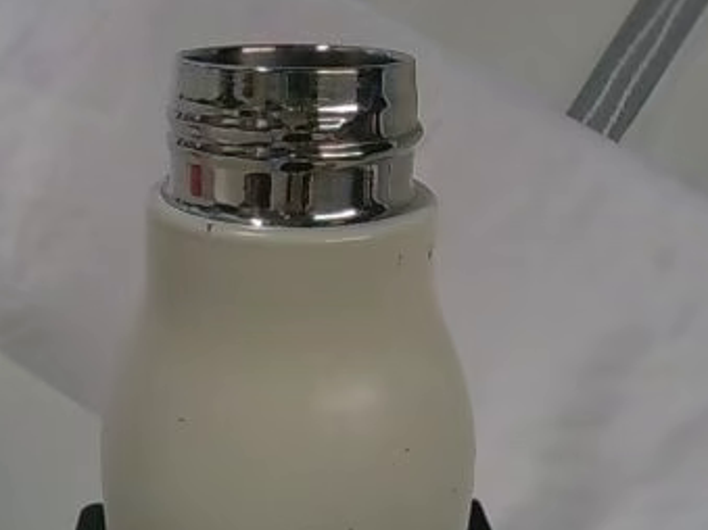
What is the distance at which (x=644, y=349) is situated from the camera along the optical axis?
0.54 meters

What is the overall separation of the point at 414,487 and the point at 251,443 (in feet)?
0.10

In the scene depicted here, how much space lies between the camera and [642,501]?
543 millimetres

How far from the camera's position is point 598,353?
1.762ft

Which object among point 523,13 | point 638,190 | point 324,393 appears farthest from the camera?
point 523,13

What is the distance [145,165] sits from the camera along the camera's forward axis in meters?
0.55

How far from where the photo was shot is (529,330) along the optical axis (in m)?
0.54

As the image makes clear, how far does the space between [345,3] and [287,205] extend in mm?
448

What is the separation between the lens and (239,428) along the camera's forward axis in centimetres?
12.7

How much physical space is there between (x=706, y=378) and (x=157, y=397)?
474 mm

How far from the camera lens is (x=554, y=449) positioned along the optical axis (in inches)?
21.40

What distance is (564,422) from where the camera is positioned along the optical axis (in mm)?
542

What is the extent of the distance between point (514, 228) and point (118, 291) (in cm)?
26.9

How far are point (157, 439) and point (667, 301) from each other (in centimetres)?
45.7

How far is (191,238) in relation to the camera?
0.12m

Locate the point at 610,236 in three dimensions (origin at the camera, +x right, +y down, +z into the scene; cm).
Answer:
(15.7, -1.8, 53.1)

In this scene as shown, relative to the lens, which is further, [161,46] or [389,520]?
[161,46]

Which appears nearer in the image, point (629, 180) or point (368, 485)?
point (368, 485)

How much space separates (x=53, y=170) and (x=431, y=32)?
0.38m

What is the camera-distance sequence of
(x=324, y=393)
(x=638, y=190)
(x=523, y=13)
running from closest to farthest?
(x=324, y=393), (x=638, y=190), (x=523, y=13)

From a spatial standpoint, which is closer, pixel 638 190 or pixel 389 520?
pixel 389 520

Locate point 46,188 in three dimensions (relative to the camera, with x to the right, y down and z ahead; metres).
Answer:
(-0.216, -0.054, 0.559)

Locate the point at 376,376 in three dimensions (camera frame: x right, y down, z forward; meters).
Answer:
(0.003, 0.018, 0.131)
